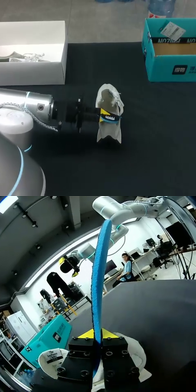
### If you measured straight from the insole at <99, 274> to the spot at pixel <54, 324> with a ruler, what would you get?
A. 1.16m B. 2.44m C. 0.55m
C

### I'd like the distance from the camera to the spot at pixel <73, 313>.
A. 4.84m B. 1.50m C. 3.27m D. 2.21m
C

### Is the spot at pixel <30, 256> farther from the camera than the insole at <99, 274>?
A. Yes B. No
A

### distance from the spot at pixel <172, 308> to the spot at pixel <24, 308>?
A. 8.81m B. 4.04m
B

